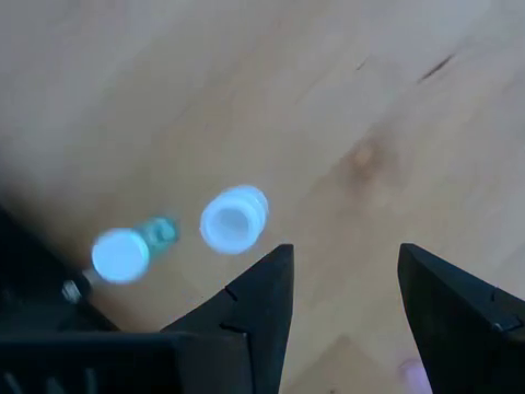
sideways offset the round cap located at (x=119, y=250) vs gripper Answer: left 110 millimeters
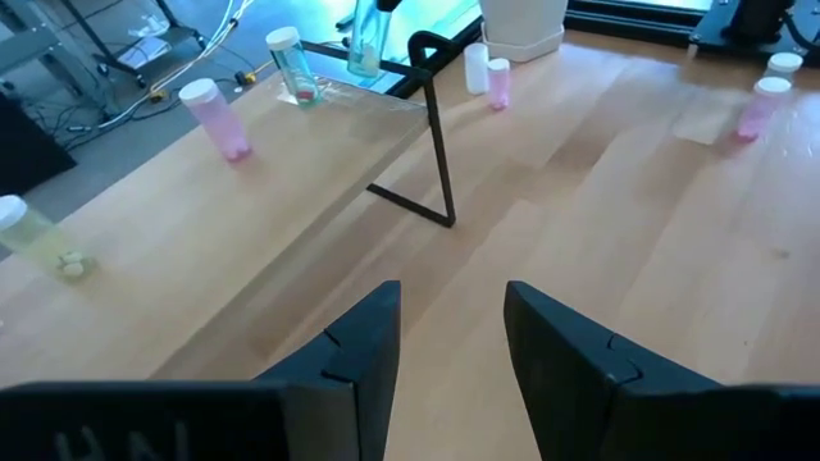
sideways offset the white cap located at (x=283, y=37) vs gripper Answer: left 117 millimeters
